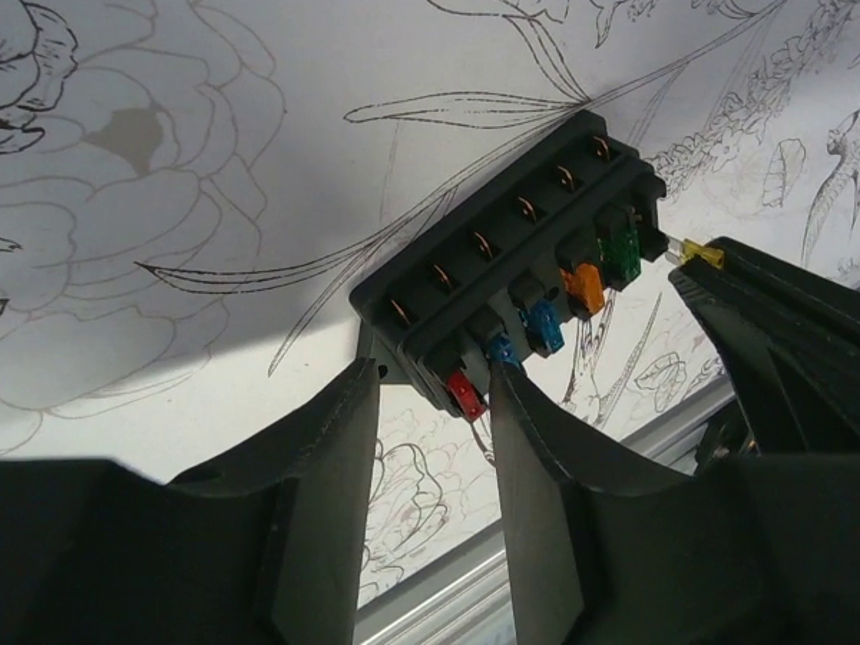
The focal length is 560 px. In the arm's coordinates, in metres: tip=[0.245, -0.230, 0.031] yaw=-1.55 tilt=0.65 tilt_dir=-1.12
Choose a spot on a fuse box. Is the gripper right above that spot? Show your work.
Fuse box: pixel (502, 277)
Going straight down, the gripper lands at: (415, 370)
Error right in the picture ≈ 0.028 m
Error up in the picture ≈ 0.018 m
Picture right, in the arm's axes = (cos(yaw), sin(yaw)) = (cos(-1.55), sin(-1.55)) = (0.021, -1.000)
Picture up, in the arm's axes = (-sin(yaw), cos(yaw)) = (1.000, 0.021)
Move = error right · picture right + error up · picture up = 0.028 · (0.021, -1.000) + 0.018 · (1.000, 0.021) = (0.019, -0.028) m
New position = tip + move = (0.245, -0.230) + (0.019, -0.028) = (0.264, -0.258) m
Distance to move = √(0.019² + (-0.028)²) = 0.034 m
Lined up (within 0.02 m)? 0.034 ≥ 0.02, so no
